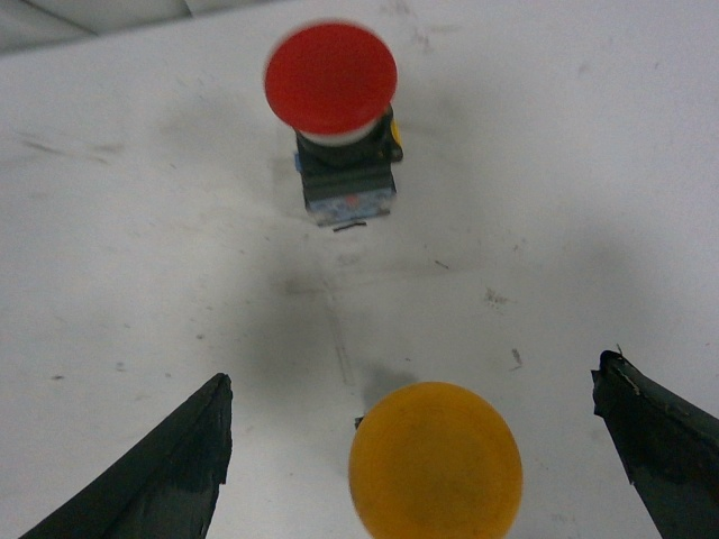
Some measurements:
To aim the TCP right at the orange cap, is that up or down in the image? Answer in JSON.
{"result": "down"}
